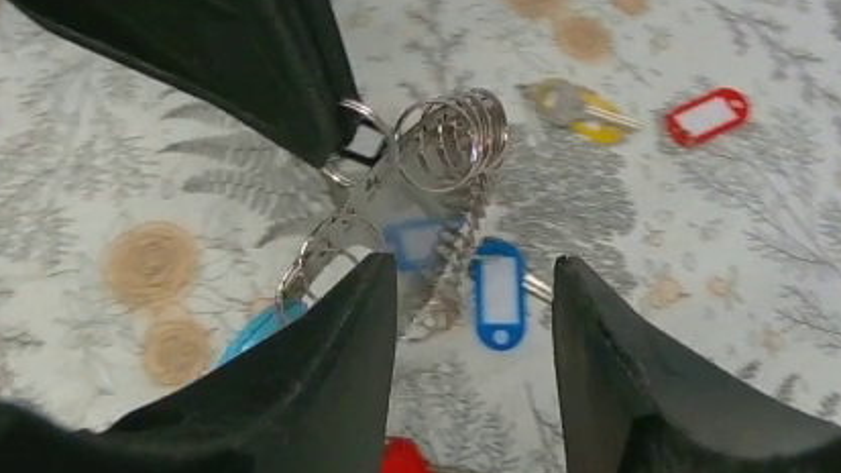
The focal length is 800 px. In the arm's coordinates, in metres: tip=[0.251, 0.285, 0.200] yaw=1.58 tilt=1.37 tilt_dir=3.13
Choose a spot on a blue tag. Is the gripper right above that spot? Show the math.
Blue tag: at (499, 264)
Going straight down, the gripper lands at: (428, 454)
Error right in the image ≈ 0.029 m
Error up in the image ≈ 0.081 m
Image right, in the arm's axes = (cos(yaw), sin(yaw)) = (cos(1.58), sin(1.58)) = (-0.009, 1.000)
Image up, in the arm's axes = (-sin(yaw), cos(yaw)) = (-1.000, -0.009)
Move = error right * image right + error up * image up = 0.029 * (-0.009, 1.000) + 0.081 * (-1.000, -0.009) = (-0.081, 0.028) m
New position = tip + move = (0.251, 0.285) + (-0.081, 0.028) = (0.170, 0.313) m
Length of the move = sqrt((-0.081)^2 + 0.028^2) = 0.086 m
Lined up (within 0.02 m)? 0.086 >= 0.02, so no
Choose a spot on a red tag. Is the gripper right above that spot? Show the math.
Red tag: at (721, 111)
Going straight down, the gripper lands at: (428, 454)
Error right in the image ≈ 0.143 m
Error up in the image ≈ 0.168 m
Image right, in the arm's axes = (cos(yaw), sin(yaw)) = (cos(1.58), sin(1.58)) = (-0.009, 1.000)
Image up, in the arm's axes = (-sin(yaw), cos(yaw)) = (-1.000, -0.009)
Move = error right * image right + error up * image up = 0.143 * (-0.009, 1.000) + 0.168 * (-1.000, -0.009) = (-0.169, 0.141) m
New position = tip + move = (0.251, 0.285) + (-0.169, 0.141) = (0.082, 0.426) m
Length of the move = sqrt((-0.169)^2 + 0.141^2) = 0.220 m
Lined up (within 0.02 m)? 0.220 >= 0.02, so no
